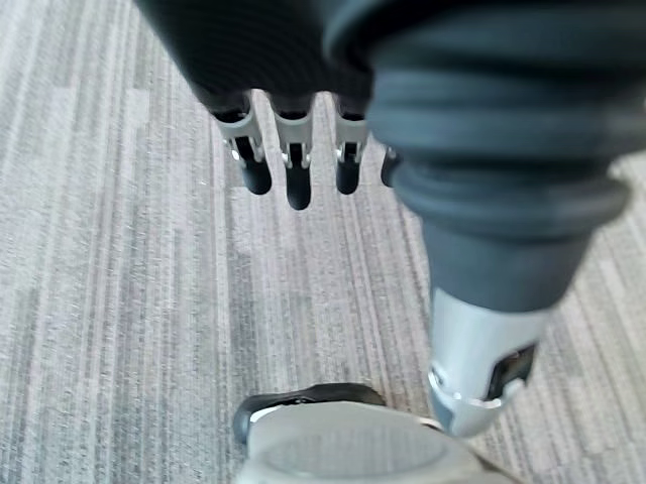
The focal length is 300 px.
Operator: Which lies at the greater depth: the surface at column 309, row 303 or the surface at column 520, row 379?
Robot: surface at column 309, row 303
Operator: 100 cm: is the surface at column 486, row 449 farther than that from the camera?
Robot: no
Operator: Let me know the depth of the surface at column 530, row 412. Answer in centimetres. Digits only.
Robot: 45.9
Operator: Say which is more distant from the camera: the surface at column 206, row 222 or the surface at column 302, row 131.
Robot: surface at column 206, row 222
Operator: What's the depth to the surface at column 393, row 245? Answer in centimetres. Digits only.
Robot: 51.2
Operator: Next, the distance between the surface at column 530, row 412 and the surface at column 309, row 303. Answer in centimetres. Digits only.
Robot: 37.2
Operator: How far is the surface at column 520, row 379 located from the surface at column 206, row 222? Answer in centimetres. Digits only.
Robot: 46.8
